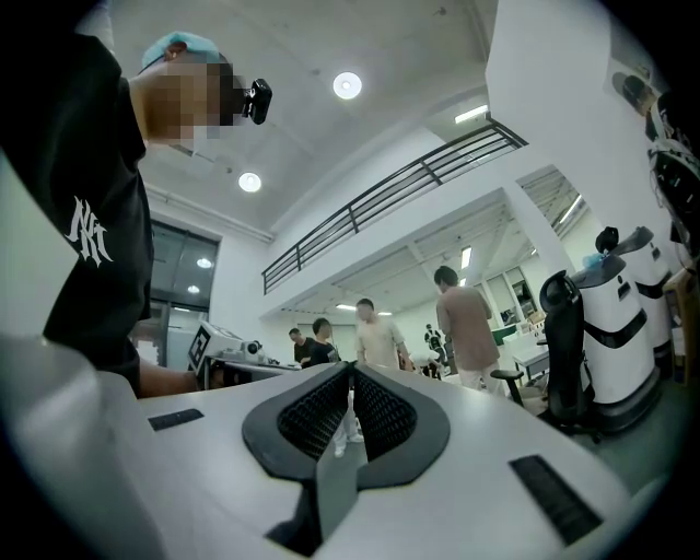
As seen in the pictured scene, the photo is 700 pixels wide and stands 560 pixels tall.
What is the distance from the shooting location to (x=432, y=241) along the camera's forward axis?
2727 mm

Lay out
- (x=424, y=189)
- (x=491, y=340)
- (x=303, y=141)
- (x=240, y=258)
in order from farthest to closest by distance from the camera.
(x=240, y=258)
(x=303, y=141)
(x=424, y=189)
(x=491, y=340)

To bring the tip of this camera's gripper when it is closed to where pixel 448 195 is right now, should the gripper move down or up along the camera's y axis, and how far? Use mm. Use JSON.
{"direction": "up", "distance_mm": 1195}

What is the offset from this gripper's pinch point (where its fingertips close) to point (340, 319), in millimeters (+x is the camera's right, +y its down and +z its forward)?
(-469, 1290, 6148)

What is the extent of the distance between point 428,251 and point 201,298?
199.42 inches

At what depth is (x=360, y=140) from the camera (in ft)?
9.71

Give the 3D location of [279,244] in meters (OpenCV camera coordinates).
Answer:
(-2.082, -1.152, 4.368)

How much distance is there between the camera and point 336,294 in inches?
160.28

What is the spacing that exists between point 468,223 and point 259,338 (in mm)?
5092

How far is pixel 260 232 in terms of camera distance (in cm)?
431.9

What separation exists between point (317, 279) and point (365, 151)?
9.609ft

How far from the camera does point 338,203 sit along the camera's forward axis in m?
3.27

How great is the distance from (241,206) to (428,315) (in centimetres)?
704.1

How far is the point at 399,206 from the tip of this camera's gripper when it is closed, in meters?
2.67

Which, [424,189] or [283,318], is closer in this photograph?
[424,189]

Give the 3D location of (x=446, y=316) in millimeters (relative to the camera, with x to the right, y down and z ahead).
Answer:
(790, 266, 1270)

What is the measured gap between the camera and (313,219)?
3654mm

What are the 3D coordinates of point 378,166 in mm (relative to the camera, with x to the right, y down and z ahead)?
(517, -2366, 2862)

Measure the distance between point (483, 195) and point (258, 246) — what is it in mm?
5319

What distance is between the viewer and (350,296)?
14.567 feet

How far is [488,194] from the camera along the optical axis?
1.50 m

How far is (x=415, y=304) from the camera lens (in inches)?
242.94

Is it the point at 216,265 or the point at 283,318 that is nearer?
the point at 216,265

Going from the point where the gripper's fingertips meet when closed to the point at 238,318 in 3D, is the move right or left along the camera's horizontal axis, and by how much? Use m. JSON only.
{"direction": "left", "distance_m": 2.726}

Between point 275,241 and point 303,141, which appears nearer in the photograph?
point 303,141

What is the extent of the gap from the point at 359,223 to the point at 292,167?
2530 mm

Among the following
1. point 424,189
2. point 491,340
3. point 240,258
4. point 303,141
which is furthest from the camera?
point 240,258
